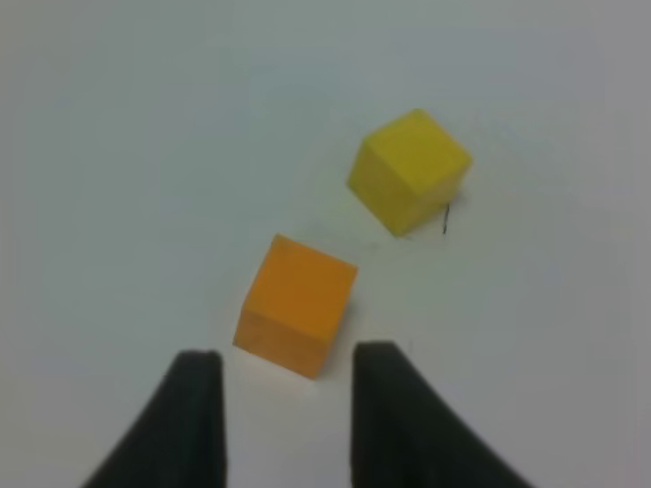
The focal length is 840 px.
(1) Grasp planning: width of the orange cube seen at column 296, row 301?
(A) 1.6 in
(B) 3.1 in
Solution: A
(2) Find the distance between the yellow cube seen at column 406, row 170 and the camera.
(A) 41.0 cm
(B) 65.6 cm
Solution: A
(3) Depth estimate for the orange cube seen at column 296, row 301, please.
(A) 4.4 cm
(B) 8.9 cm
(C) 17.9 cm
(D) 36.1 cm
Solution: D
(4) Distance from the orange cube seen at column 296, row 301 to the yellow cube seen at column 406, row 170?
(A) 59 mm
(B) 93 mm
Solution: B
